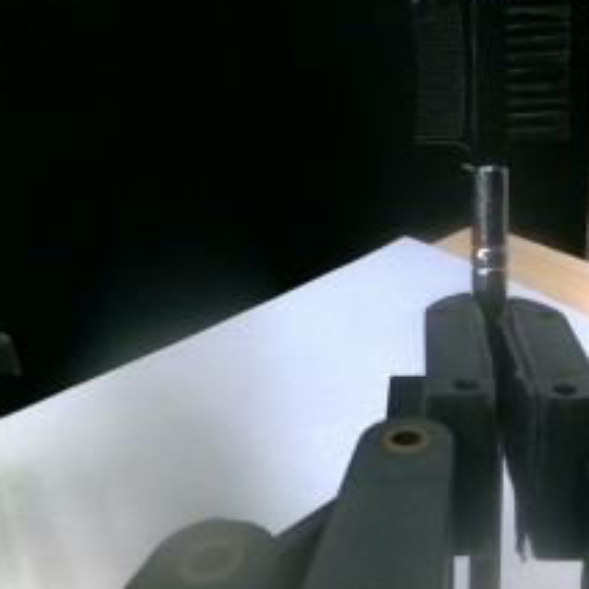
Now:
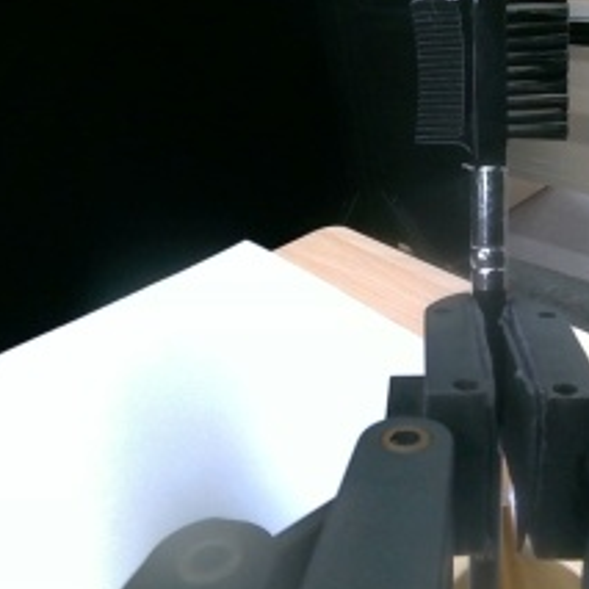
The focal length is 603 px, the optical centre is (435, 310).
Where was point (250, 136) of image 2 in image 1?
[388, 152]
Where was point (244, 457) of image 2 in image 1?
hidden
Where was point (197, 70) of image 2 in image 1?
[347, 94]
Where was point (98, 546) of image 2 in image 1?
[333, 460]
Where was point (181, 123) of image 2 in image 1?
[332, 140]
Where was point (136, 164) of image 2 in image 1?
[295, 177]
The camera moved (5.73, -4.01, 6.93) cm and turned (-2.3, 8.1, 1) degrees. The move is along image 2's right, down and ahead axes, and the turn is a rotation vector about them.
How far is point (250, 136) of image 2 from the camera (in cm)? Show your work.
In image 1: (388, 152)
Lens distortion: small
Without the rotation = (388, 152) rotated by (2.3, -8.1, -1) degrees = (297, 124)
Shift in x = 297 − 250 = 47 px
Pixels from centre = 297 − 435 = -138 px
Depth = (focal length × move right − pixels from centre × move ahead) ÷ shift = (603 × 5.73 − (-138) × 6.93) ÷ 47 = (3455.19 − (-956.34)) ÷ 47 = 4411.53 ÷ 47 = 93.9 cm
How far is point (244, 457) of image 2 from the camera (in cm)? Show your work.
In image 1: hidden, so can't triangulate
Depth ≈ 35.7 cm
